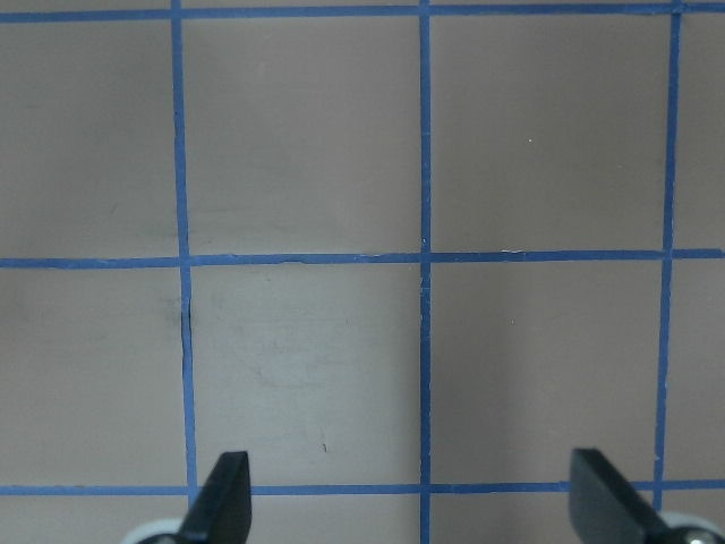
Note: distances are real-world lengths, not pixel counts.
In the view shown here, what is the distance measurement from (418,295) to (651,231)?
240mm

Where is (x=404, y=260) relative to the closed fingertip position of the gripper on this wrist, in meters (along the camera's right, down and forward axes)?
(0.026, -0.069, 0.362)

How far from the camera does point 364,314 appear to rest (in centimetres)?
52.7

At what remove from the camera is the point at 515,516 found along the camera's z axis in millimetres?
541

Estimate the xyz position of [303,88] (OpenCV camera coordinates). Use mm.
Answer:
(-63, -177, 510)

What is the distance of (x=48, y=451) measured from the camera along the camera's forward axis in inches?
21.16

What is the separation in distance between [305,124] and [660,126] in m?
0.348

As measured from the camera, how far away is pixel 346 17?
50.5cm

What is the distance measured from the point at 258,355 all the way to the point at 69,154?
27.2 cm

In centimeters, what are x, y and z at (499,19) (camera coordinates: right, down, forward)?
(12.7, -24.2, 50.5)

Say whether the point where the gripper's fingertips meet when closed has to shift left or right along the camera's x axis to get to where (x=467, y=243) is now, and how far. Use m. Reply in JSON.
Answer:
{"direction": "right", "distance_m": 0.087}

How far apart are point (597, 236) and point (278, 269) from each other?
1.048ft

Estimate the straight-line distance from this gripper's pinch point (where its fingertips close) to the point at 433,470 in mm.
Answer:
409

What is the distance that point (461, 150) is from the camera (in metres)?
0.514

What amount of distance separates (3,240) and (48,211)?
0.179ft

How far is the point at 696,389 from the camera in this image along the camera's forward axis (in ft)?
1.742

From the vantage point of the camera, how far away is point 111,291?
52.5 centimetres

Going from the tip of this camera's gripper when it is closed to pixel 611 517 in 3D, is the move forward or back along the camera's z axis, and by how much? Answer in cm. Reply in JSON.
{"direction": "back", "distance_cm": 3.9}

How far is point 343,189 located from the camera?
51.8 cm

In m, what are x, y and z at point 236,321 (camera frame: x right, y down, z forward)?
(-0.132, 0.051, 0.528)

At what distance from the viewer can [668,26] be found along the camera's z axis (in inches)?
19.84

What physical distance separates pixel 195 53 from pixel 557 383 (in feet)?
1.593
